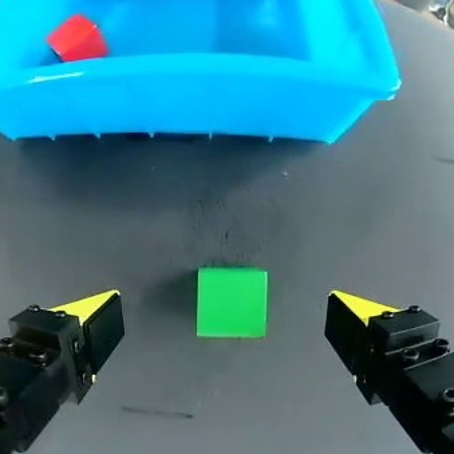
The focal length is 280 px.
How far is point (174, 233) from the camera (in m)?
0.148
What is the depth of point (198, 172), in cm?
15.7
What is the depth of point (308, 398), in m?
0.131
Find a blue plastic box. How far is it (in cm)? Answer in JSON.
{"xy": [184, 99], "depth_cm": 11.9}
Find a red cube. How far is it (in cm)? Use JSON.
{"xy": [77, 38], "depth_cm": 13.8}
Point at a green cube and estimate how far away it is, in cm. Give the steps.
Location: (232, 300)
Opposite edges: (196, 303), (267, 303)
Span in pixels = 267 - 196 = 71 px
Actual span ≈ 3.0 cm
Depth = focal length × actual span / span in pixels = 280 × 3.0 / 71 = 11.8 cm
